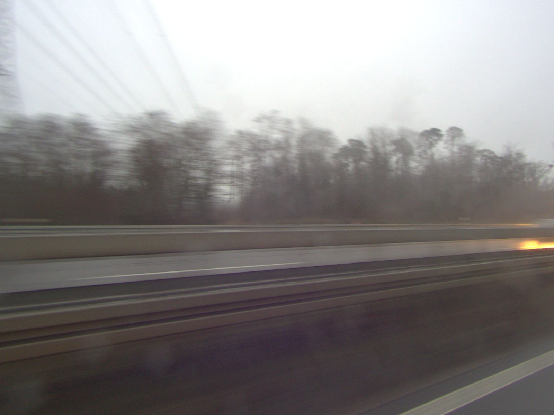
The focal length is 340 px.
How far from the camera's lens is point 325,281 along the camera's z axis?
3.70 meters

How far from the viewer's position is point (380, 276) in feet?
13.7

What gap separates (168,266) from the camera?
304 centimetres

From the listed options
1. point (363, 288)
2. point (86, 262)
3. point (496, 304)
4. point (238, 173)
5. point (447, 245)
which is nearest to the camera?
point (86, 262)

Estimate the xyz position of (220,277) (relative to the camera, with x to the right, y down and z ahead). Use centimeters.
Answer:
(-65, 78, 391)

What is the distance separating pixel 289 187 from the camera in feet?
206

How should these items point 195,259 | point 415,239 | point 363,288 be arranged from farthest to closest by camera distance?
1. point 415,239
2. point 363,288
3. point 195,259

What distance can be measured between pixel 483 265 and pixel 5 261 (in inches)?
233

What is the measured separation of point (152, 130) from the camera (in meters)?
28.5

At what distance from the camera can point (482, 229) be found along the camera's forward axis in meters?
5.82

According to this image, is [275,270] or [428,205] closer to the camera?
[275,270]

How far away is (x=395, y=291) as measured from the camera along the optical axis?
4237mm

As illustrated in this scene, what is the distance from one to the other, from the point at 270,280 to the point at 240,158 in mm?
32261

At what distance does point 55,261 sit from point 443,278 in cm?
468

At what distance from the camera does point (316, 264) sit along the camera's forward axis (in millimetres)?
4661

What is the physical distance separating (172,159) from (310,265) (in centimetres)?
3278

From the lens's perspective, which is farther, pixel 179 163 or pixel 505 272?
pixel 179 163

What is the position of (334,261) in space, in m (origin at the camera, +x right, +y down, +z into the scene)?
(0.71, 0.64, 4.23)

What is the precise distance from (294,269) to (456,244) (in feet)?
9.79

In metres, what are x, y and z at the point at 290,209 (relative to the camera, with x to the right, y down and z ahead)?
(2.50, 0.38, 62.60)

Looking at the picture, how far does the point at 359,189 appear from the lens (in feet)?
196

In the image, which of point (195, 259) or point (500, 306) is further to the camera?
point (500, 306)

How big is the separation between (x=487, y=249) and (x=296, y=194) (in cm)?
5993
